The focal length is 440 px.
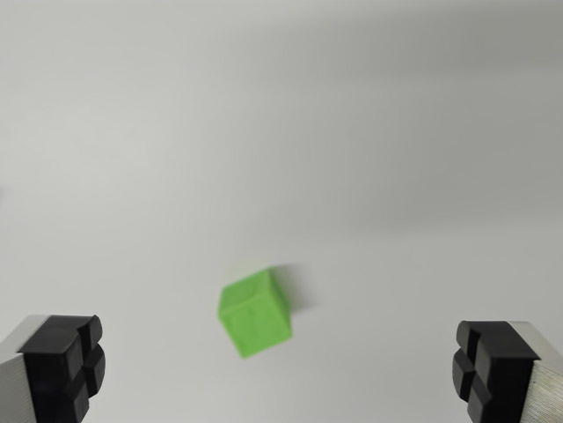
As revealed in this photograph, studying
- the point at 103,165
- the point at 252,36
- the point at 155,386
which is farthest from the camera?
the point at 155,386

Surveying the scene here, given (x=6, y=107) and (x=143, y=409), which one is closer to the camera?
(x=6, y=107)

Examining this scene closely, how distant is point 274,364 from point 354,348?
0.089 metres

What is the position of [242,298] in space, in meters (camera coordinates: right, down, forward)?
(-0.043, 0.080, 0.419)

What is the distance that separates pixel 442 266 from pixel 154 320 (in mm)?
303

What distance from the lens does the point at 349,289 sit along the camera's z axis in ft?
1.525

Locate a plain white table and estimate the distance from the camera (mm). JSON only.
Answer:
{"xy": [281, 132], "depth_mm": 414}

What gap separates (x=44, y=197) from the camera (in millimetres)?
424

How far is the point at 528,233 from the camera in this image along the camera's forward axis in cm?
45.4

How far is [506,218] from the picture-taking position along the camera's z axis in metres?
0.448

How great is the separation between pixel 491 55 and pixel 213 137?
0.261 metres

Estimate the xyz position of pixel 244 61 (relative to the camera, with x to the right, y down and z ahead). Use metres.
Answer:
(-0.039, -0.134, 0.395)

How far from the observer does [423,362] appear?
1.622 feet

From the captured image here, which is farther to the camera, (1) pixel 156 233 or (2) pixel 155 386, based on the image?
(2) pixel 155 386

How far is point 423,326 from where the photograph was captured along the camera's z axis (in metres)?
0.481

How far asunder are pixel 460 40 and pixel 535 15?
0.067 meters

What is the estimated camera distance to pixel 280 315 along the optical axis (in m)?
0.415

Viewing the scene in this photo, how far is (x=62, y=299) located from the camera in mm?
454
